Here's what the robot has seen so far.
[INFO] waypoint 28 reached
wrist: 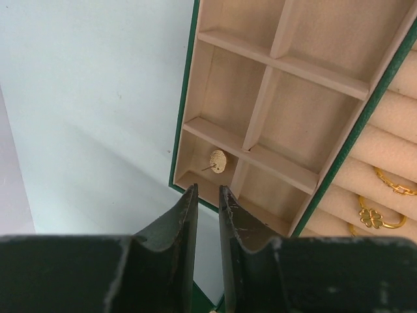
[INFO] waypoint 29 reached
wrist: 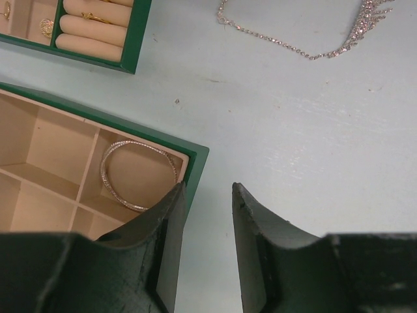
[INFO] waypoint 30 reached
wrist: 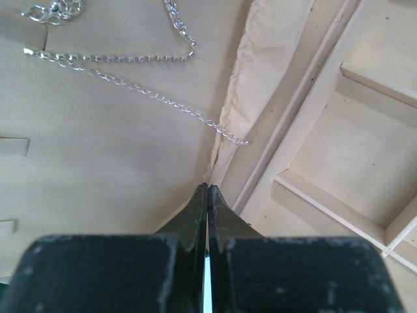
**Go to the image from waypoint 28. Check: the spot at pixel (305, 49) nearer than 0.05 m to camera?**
no

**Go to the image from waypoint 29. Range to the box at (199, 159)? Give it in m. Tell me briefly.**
The camera is 0.184 m from the box at (199, 159).

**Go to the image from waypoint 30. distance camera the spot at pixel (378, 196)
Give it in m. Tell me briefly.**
Around 0.173 m.

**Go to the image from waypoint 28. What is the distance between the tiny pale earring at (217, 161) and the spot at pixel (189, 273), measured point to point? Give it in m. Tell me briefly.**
Best guess: 0.093 m.

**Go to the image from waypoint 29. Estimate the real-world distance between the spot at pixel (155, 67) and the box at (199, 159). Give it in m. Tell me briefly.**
Roughly 0.099 m.

